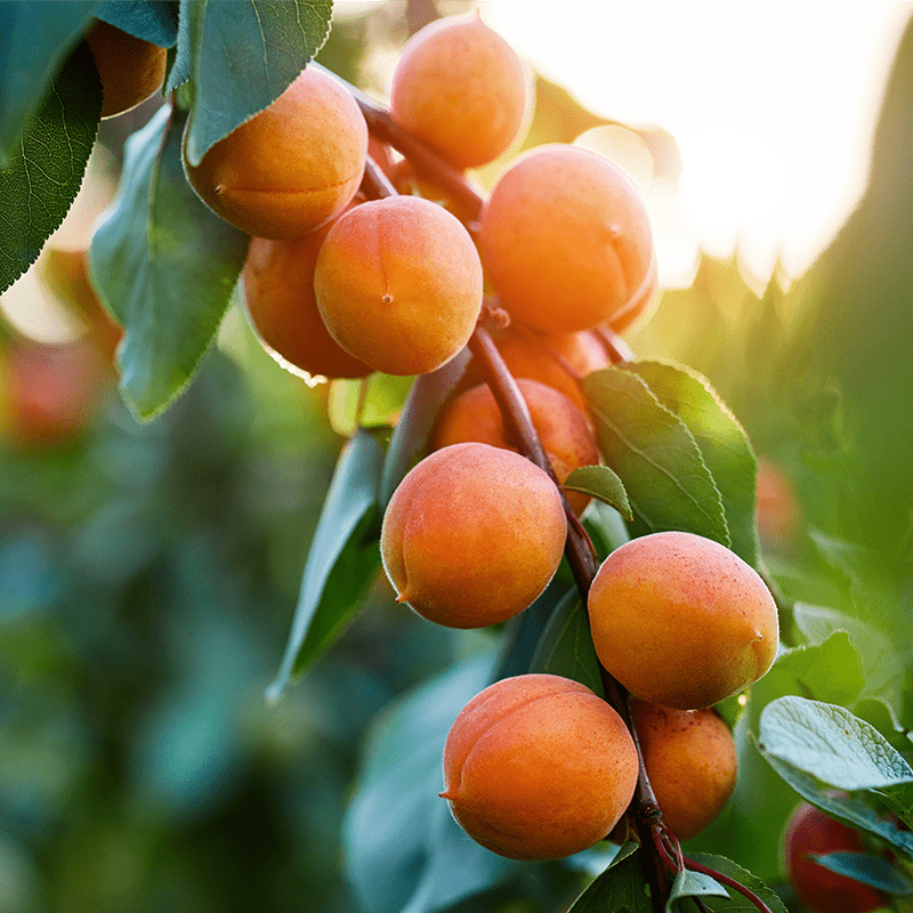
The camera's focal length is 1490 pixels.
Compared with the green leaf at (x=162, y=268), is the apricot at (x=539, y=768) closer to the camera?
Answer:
yes
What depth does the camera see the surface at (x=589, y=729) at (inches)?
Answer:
12.2 inches
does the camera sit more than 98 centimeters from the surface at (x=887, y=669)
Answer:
no
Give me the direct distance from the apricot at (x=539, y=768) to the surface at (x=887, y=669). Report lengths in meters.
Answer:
0.150 meters
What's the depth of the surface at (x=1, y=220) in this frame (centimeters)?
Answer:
34.3 centimeters
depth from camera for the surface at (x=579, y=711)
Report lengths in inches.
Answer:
12.3 inches
